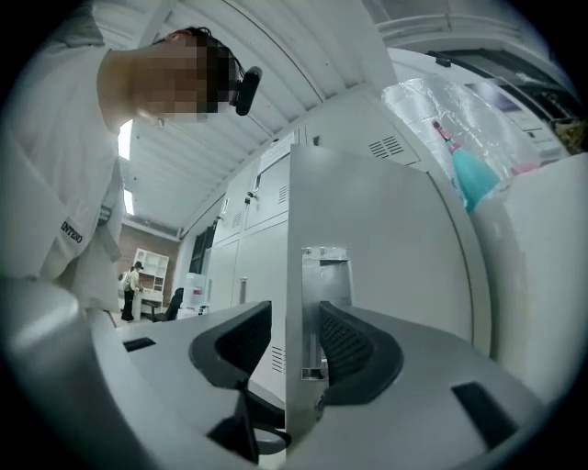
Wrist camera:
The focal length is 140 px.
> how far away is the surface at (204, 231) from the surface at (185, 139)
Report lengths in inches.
101.0
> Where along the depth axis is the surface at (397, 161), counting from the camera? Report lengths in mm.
229
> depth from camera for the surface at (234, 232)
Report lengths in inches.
21.9
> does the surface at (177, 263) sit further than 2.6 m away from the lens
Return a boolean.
true
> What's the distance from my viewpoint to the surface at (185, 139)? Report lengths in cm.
136.4
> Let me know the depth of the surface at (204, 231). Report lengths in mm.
3408
